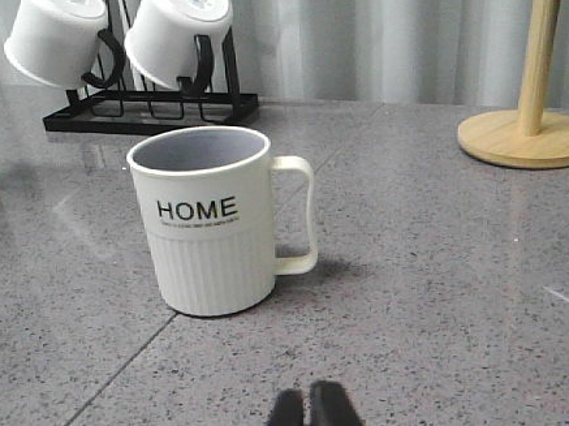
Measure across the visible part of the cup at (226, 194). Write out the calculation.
Actual size ≈ 11.4 cm
Endpoints: (209, 127), (254, 303)
Size in the image = sqrt((254 - 209)^2 + (303 - 127)^2) = 182 px
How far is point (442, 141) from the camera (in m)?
0.64
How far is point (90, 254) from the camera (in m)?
0.48
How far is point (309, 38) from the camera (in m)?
0.79
